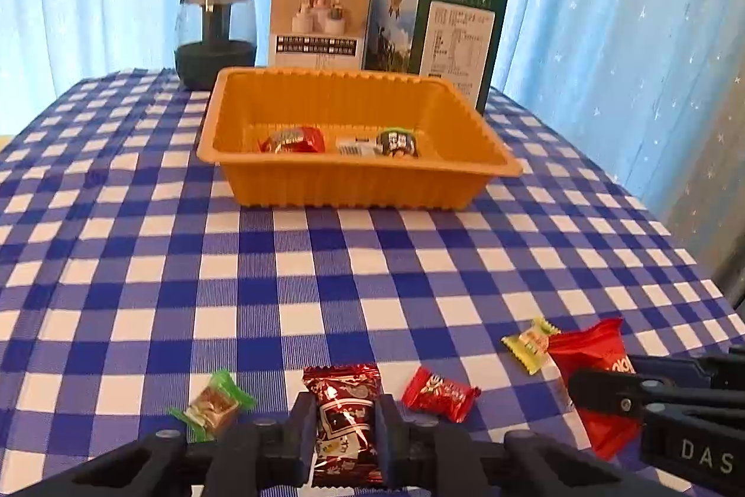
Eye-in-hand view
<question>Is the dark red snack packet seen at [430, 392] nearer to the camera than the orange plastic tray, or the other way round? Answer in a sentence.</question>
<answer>The dark red snack packet is closer.</answer>
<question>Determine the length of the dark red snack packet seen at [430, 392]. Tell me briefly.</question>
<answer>About 0.038 m.</answer>
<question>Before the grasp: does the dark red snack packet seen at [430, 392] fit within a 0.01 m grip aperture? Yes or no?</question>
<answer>No.</answer>
